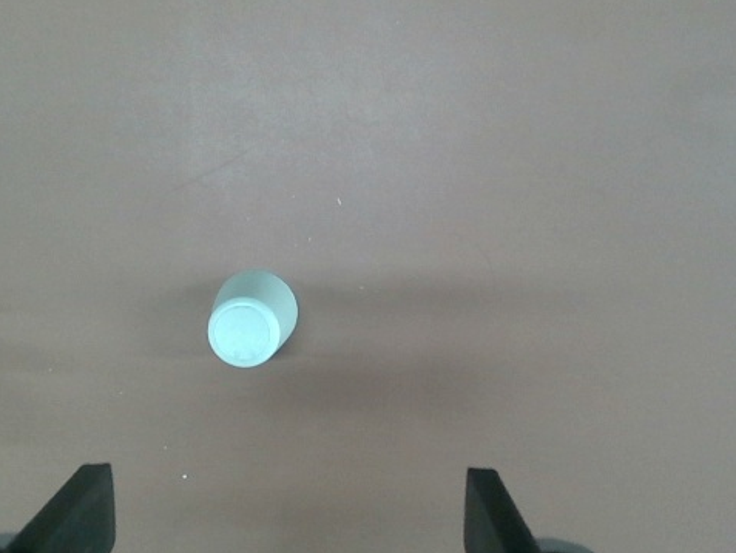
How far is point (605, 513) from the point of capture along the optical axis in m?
0.597

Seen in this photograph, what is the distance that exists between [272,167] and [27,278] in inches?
9.69

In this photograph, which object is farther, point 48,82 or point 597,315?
point 597,315

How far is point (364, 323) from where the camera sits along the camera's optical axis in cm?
55.2

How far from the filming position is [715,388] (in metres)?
0.583

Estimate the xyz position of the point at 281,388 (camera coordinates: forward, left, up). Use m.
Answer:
(0.557, 0.081, -0.104)

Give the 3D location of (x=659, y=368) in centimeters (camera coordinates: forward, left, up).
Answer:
(57.6, -27.4, -8.6)

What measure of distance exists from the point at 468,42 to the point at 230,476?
0.453m

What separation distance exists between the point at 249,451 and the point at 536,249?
32.7 cm

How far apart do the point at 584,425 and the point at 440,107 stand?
0.328 m

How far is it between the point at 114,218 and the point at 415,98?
0.288m

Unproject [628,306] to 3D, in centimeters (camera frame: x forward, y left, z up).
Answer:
(56.5, -24.1, -2.8)

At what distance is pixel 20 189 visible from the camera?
51.2cm

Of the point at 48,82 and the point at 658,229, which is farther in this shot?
the point at 658,229

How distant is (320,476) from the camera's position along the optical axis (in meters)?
0.573

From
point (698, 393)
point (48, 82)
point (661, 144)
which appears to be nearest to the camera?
point (48, 82)

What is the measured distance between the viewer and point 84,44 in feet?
1.627

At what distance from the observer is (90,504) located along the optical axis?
13.4cm

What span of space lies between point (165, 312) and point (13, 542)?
443mm

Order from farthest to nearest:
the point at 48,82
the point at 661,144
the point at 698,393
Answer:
the point at 698,393 → the point at 661,144 → the point at 48,82

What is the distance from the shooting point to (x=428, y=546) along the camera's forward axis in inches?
23.29

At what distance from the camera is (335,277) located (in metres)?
0.543

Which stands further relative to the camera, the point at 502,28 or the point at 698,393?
the point at 698,393
